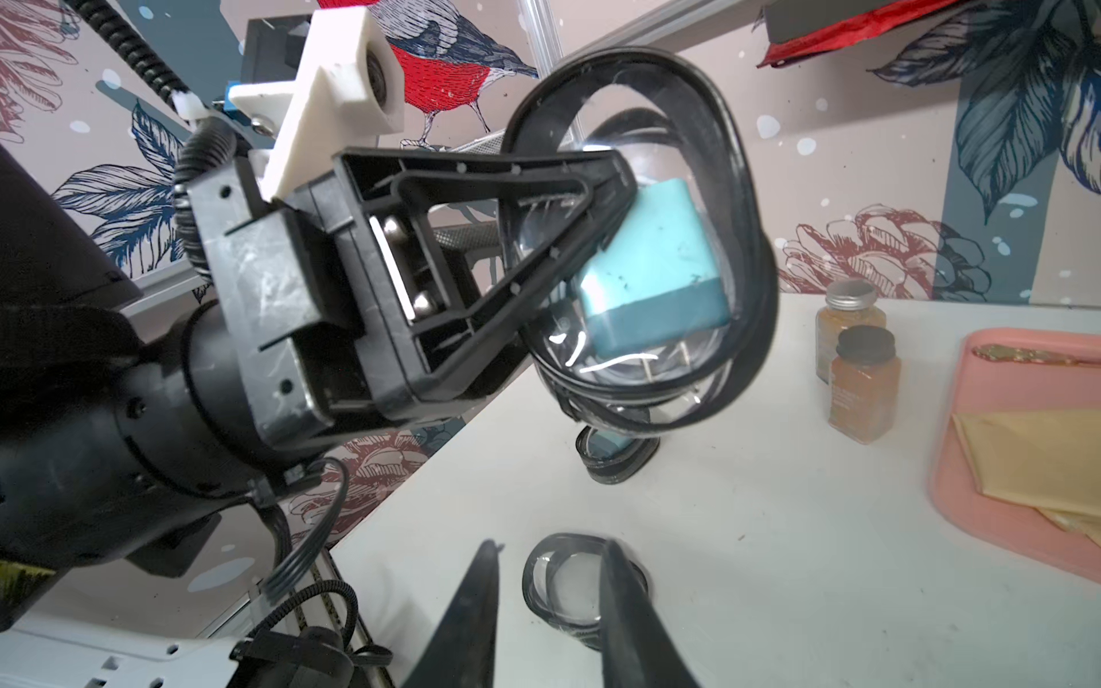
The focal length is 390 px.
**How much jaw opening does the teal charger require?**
3.9 cm.

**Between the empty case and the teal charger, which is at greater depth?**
The empty case.

